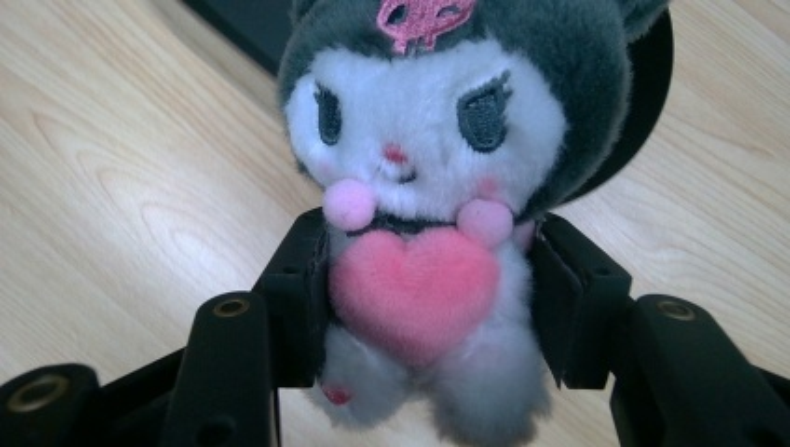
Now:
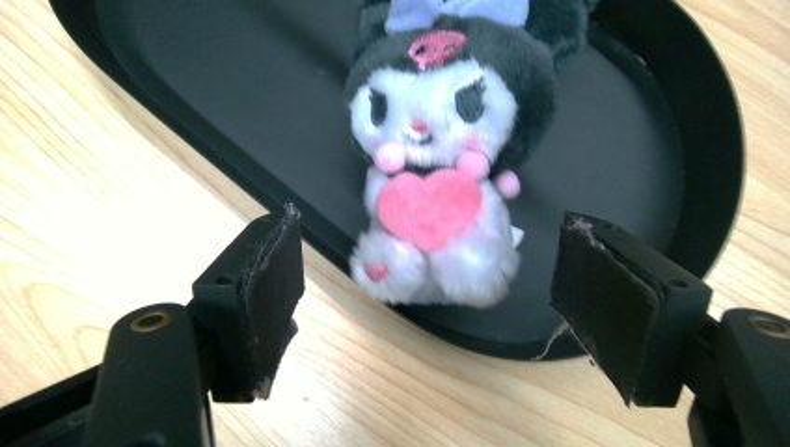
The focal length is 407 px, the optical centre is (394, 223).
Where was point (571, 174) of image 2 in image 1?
hidden
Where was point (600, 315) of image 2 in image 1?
on the gripper
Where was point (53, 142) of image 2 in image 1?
[112, 52]
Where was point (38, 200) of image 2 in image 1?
[103, 100]
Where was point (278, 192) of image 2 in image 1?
hidden
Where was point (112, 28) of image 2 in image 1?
out of view
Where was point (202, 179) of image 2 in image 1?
[239, 84]
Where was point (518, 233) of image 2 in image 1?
hidden
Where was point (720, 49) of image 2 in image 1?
out of view
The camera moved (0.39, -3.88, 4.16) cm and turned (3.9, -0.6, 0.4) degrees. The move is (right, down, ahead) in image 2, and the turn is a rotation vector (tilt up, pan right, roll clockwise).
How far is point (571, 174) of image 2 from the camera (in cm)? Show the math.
Same point in image 1: hidden, so can't triangulate
Depth by eye ≈ 17.3 cm
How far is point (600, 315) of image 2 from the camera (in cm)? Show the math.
Same point in image 1: it moves with the camera, so can't triangulate
Depth by eye ≈ 8.3 cm
